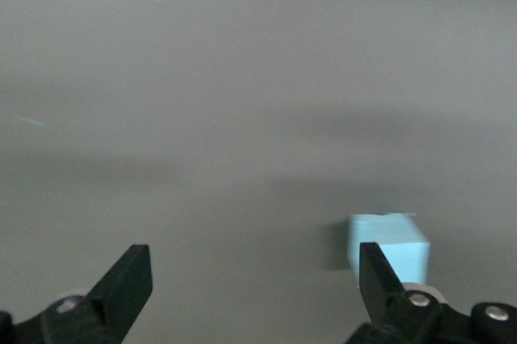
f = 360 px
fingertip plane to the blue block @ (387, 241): 21.3 centimetres
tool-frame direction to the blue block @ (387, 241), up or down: Down
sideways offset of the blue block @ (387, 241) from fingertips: Right 12.6 centimetres
